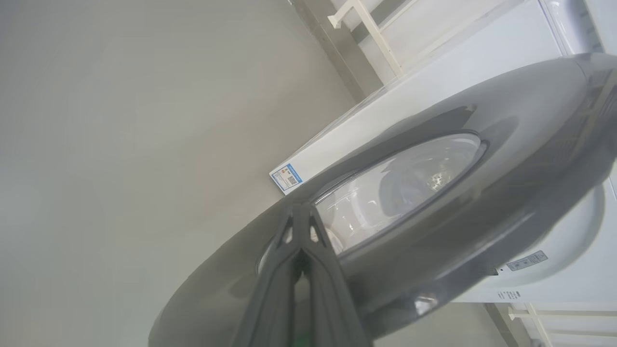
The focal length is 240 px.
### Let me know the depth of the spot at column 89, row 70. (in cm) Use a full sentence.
Along the camera's viewing axis, the spot at column 89, row 70 is 56.9 cm out.

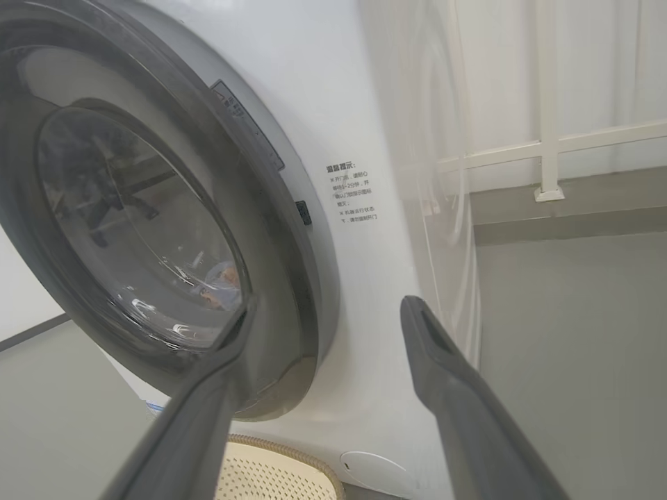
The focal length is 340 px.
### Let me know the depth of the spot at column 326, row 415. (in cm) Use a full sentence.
Along the camera's viewing axis, the spot at column 326, row 415 is 42.3 cm out.

